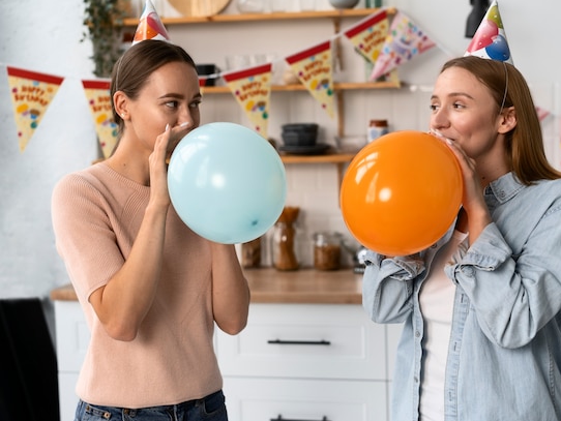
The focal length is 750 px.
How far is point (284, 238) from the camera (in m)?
3.11
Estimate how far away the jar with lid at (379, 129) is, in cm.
302.9
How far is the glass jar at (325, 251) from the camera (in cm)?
307.2
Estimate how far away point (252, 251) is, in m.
3.18
